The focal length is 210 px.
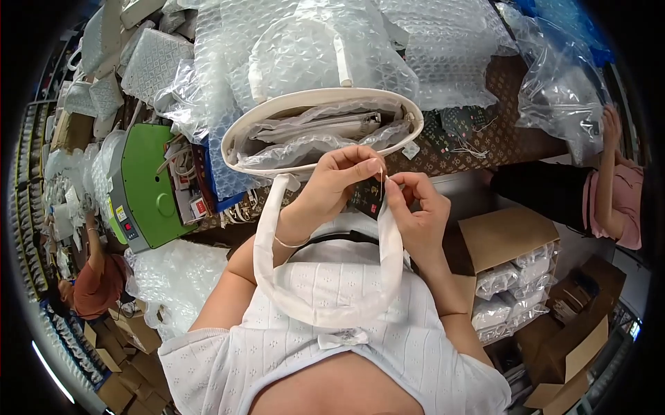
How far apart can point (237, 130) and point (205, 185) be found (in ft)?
1.113

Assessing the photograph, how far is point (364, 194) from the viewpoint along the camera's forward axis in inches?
12.33

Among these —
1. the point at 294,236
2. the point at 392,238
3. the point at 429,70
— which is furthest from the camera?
the point at 429,70

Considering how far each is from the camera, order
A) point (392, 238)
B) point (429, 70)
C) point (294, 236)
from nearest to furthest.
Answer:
point (392, 238) < point (294, 236) < point (429, 70)

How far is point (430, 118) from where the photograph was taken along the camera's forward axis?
1.696 ft

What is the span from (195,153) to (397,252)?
0.626 m

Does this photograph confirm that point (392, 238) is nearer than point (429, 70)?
Yes

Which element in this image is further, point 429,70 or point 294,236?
point 429,70

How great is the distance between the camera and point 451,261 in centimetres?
86.0

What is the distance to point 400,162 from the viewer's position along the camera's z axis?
0.561 meters

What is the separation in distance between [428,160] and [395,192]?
40.3 centimetres

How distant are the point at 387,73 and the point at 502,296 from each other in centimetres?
133.8

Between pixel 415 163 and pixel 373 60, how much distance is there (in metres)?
0.310

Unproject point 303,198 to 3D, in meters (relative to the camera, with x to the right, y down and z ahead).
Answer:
(-0.036, -0.022, 0.255)

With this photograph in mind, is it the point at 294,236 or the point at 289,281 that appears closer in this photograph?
the point at 289,281

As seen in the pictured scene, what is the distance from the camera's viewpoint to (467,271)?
80.6cm

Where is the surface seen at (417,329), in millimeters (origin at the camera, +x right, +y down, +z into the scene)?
(86, 117, 186)

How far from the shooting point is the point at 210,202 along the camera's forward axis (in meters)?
0.580

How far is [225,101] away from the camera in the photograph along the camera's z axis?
42.3cm

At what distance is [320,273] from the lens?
10.05 inches

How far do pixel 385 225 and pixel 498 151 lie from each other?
0.592m

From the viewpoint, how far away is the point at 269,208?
0.278 meters

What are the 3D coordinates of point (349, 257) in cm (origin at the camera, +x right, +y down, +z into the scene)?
(2.4, 6.5, 33.1)
